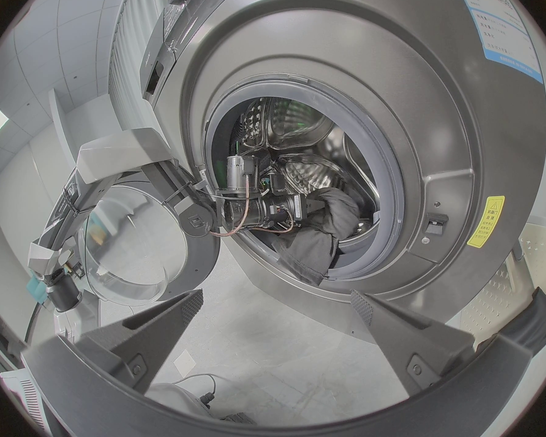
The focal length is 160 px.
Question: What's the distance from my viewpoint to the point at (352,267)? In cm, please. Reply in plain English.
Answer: The point at (352,267) appears at a camera distance of 21 cm.

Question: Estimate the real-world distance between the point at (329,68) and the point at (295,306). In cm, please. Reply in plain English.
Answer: The distance of the point at (329,68) from the point at (295,306) is about 58 cm.

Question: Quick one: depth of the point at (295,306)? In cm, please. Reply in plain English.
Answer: From the viewpoint of this photo, the point at (295,306) is 49 cm away.

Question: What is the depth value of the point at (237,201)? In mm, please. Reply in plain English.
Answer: The camera sees the point at (237,201) at a depth of 236 mm.

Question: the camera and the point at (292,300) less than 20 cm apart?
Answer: No.

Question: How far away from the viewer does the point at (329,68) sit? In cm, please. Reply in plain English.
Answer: The depth of the point at (329,68) is 9 cm.

